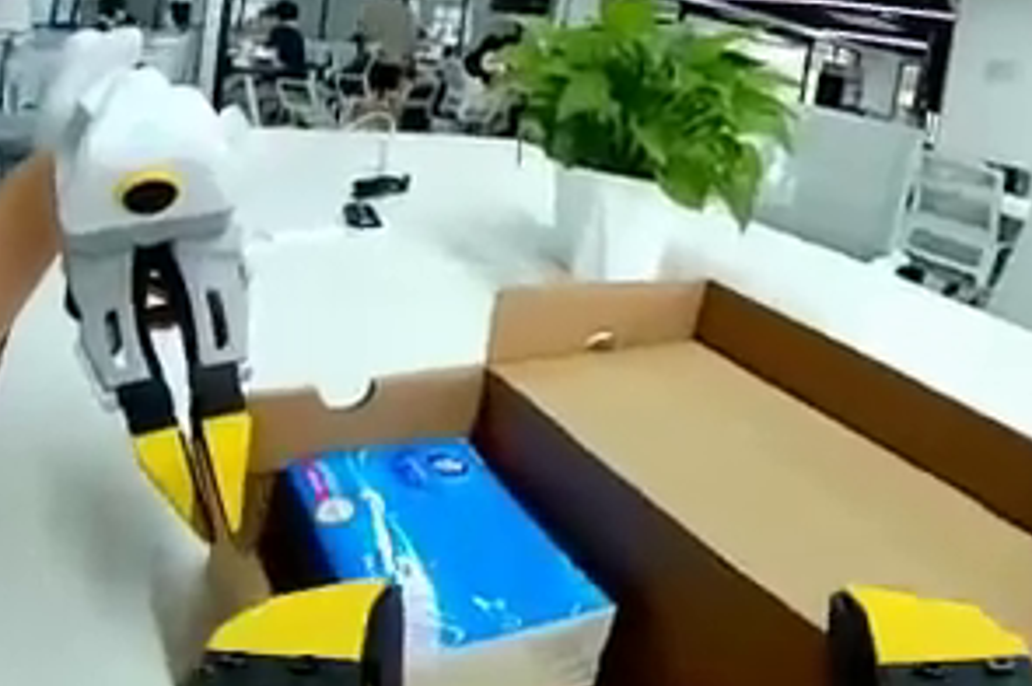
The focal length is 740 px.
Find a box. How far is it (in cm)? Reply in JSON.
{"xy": [411, 512], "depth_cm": 29.3}
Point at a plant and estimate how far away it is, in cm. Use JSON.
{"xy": [638, 92], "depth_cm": 79.5}
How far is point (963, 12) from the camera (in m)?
4.641
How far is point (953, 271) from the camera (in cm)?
316.9
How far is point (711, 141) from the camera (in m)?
0.806
